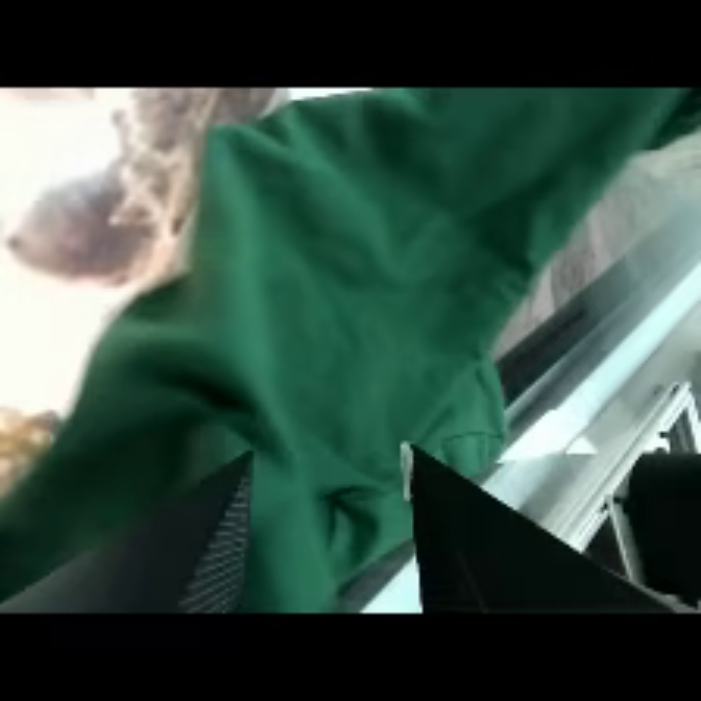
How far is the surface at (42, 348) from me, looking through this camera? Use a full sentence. Measured from the camera, the surface at (42, 348) is 35.7 centimetres away.
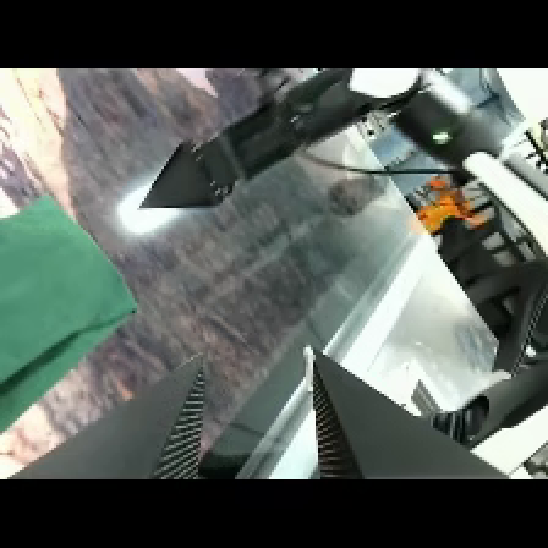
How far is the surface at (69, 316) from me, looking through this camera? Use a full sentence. Measured from the camera, the surface at (69, 316) is 51.8 centimetres away.
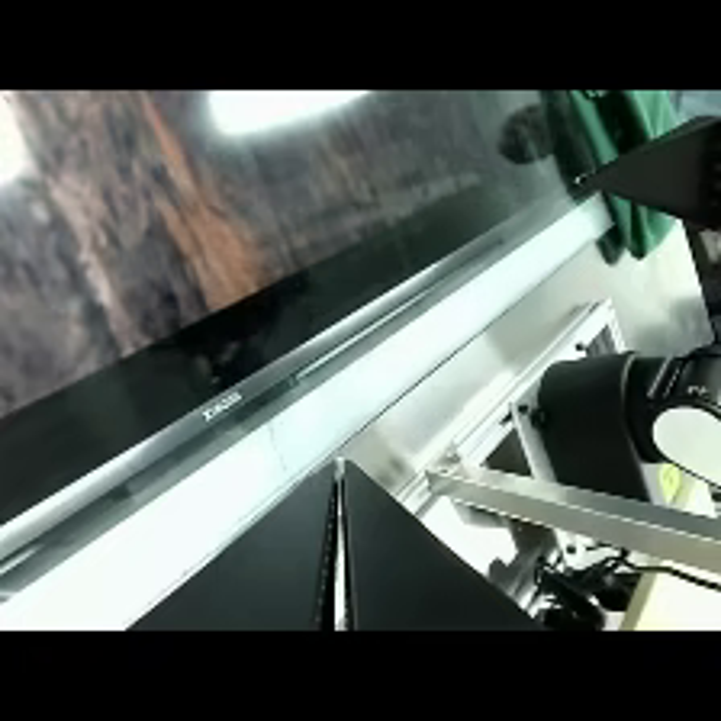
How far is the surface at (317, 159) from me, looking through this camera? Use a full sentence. Measured from the camera, the surface at (317, 159) is 50.1 centimetres away.
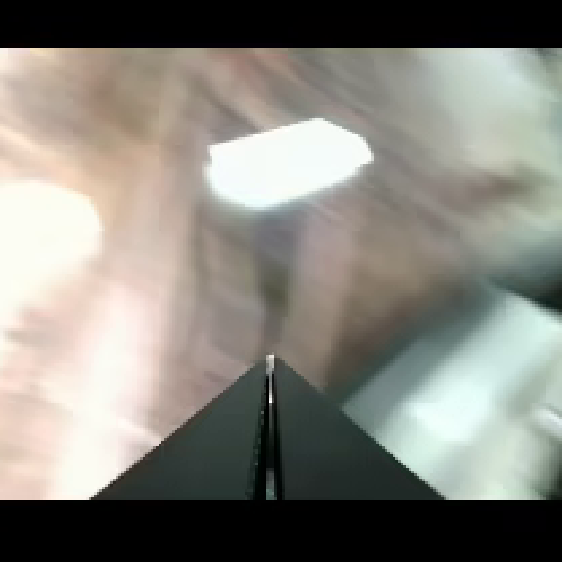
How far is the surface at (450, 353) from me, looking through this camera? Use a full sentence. Measured from the camera, the surface at (450, 353) is 66.1 centimetres away.
